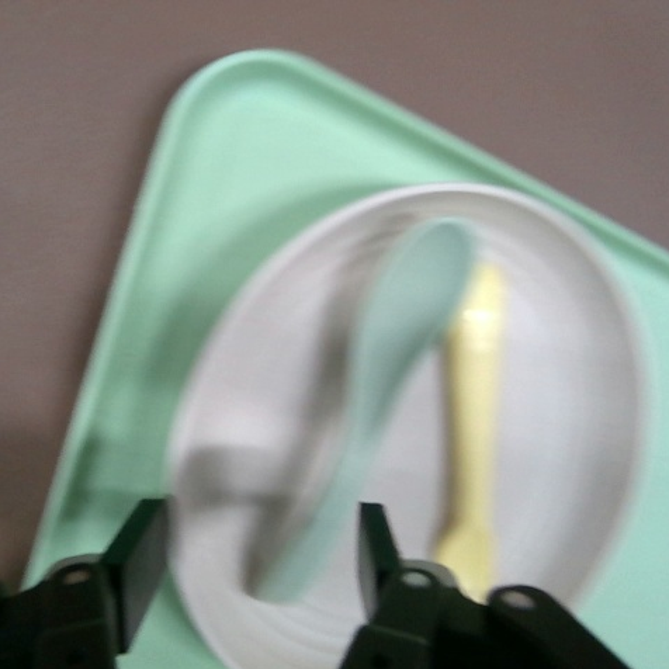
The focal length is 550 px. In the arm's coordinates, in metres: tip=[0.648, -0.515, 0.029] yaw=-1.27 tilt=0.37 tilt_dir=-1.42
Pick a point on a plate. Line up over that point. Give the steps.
Plate: pixel (574, 411)
Going straight down, the gripper lands at: (244, 523)
Offset right in the image ~ 0.149 m
Offset up in the image ~ 0.021 m
Image right, in the arm's axes = (cos(yaw), sin(yaw)) = (cos(-1.27), sin(-1.27)) = (0.296, -0.955)
Image up, in the arm's axes = (-sin(yaw), cos(yaw)) = (0.955, 0.296)
Move = offset right * image right + offset up * image up = 0.149 * (0.296, -0.955) + 0.021 * (0.955, 0.296) = (0.064, -0.136) m
Goal = tip + move = (0.648, -0.515) + (0.064, -0.136) = (0.712, -0.651) m
Length of the move = sqrt(0.064**2 + (-0.136)**2) = 0.150 m
Lined up before the move (within 0.02 m)? 0.150 >= 0.02, so no
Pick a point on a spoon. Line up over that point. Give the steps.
Spoon: pixel (411, 294)
Going straight down, the gripper lands at: (244, 523)
Offset right in the image ~ 0.056 m
Offset up in the image ~ 0.075 m
Image right, in the arm's axes = (cos(yaw), sin(yaw)) = (cos(-1.27), sin(-1.27)) = (0.296, -0.955)
Image up, in the arm's axes = (-sin(yaw), cos(yaw)) = (0.955, 0.296)
Move = offset right * image right + offset up * image up = 0.056 * (0.296, -0.955) + 0.075 * (0.955, 0.296) = (0.088, -0.031) m
Goal = tip + move = (0.648, -0.515) + (0.088, -0.031) = (0.736, -0.546) m
Length of the move = sqrt(0.088**2 + (-0.031)**2) = 0.093 m
Lined up before the move (within 0.02 m)? 0.093 >= 0.02, so no
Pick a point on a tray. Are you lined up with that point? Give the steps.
Tray: pixel (270, 141)
Going straight down, the gripper lands at: (244, 523)
Offset right in the image ~ 0.014 m
Offset up in the image ~ 0.124 m
Image right, in the arm's axes = (cos(yaw), sin(yaw)) = (cos(-1.27), sin(-1.27)) = (0.296, -0.955)
Image up, in the arm's axes = (-sin(yaw), cos(yaw)) = (0.955, 0.296)
Move = offset right * image right + offset up * image up = 0.014 * (0.296, -0.955) + 0.124 * (0.955, 0.296) = (0.123, 0.023) m
Goal = tip + move = (0.648, -0.515) + (0.123, 0.023) = (0.771, -0.492) m
Length of the move = sqrt(0.123**2 + 0.023**2) = 0.125 m
Lined up (within 0.02 m)? 0.125 >= 0.02, so no
